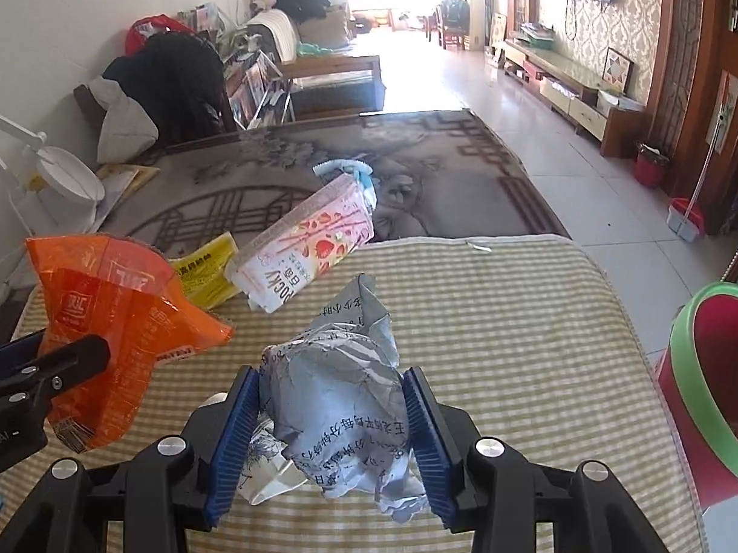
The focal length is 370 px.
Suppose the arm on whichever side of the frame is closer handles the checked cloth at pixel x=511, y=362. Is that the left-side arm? no
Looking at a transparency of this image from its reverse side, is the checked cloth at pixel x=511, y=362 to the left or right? left
